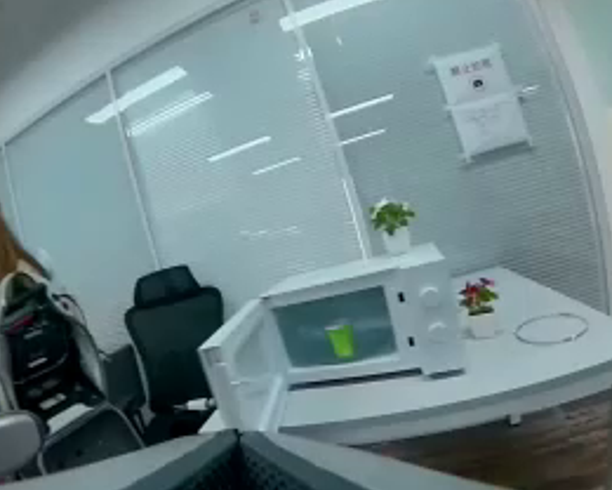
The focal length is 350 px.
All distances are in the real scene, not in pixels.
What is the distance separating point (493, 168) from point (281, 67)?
112.3cm

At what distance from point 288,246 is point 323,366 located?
3.115 feet

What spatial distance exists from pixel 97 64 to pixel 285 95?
128.0 centimetres

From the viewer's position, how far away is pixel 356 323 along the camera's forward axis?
2.872ft

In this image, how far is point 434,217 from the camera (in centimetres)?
164.8

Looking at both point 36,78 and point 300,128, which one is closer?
point 300,128

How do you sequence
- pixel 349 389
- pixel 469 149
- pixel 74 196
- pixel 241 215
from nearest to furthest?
pixel 349 389, pixel 469 149, pixel 241 215, pixel 74 196

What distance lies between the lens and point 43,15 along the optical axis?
1890 millimetres

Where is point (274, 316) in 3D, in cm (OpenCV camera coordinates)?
(-7.9, 18.5, 90.1)

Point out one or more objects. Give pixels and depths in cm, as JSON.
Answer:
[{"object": "potted plant", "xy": [391, 217], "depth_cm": 91.7}, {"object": "office chair", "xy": [173, 333], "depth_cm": 173.3}, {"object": "cup", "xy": [340, 338], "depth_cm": 88.2}, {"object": "table", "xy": [549, 354], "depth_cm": 71.6}, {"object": "open-doored microwave", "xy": [417, 316], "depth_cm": 76.3}]

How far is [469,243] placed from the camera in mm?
1629

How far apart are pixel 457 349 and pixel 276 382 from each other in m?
0.436

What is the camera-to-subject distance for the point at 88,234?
199.9cm

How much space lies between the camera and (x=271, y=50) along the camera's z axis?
169.5 centimetres

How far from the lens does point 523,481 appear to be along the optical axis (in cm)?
124.3

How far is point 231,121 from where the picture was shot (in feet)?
5.803

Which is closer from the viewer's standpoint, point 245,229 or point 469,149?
point 469,149

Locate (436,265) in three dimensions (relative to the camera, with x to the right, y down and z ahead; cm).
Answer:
(27.2, 4.1, 73.7)
